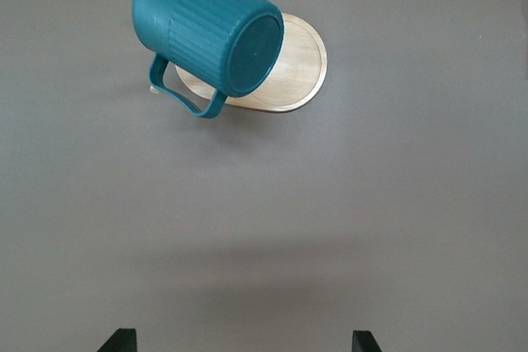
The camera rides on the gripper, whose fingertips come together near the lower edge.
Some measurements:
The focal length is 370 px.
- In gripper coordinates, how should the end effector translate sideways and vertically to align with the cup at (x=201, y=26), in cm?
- Move the gripper 3.8 centimeters to the left and 17.6 centimeters up.
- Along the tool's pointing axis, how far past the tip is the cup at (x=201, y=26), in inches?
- 4.3 inches ahead.
